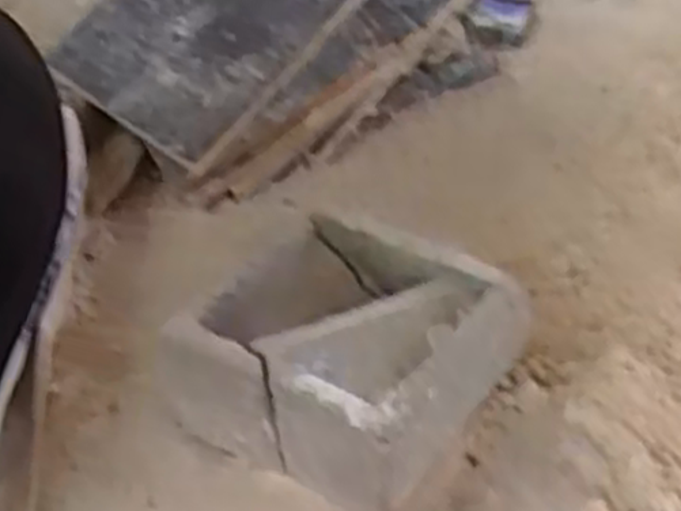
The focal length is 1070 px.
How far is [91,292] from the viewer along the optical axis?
0.93 m

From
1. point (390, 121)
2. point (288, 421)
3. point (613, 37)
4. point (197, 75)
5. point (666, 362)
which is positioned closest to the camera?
point (288, 421)

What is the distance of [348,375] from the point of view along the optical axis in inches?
28.91

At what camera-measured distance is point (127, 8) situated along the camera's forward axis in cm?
106.9

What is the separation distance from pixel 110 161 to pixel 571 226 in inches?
17.65

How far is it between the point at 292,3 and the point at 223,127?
0.431 feet

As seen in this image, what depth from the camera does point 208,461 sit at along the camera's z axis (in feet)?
2.57

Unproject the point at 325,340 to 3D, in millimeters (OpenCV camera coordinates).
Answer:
(-11, 60, 762)

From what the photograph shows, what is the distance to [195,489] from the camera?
771 mm

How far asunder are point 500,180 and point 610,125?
0.512ft

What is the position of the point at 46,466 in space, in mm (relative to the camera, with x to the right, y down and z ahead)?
(-222, 160, 793)

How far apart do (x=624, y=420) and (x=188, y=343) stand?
31.8 centimetres

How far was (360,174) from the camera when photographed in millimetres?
1037

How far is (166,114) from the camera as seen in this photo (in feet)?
3.31

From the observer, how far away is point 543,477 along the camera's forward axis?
0.78 m

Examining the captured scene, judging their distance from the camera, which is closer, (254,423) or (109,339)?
(254,423)

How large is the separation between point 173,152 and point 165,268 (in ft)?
0.40

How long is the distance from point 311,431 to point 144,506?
0.474ft

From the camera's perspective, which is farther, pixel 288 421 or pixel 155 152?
pixel 155 152

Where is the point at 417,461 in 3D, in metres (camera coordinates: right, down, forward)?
(0.053, 0.141, 0.735)

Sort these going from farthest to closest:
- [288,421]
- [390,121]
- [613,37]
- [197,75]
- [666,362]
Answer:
[613,37]
[390,121]
[197,75]
[666,362]
[288,421]

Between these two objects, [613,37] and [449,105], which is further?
[613,37]

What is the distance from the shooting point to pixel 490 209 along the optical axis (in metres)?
1.02
